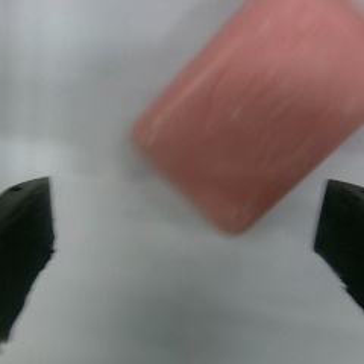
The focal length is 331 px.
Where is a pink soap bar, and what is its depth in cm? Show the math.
Location: (273, 114)
Opposite edges: (212, 38), (325, 157)
Span in the image = √((325 − 212)² + (157 − 38)²) = 164 px
Physical span ≈ 5.0 cm
Distance = focal length × physical span / span in the image = 331 × 5.0 / 164 = 10.1 cm
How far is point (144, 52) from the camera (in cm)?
12.7
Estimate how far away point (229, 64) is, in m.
0.099
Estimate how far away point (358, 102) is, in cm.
9.6
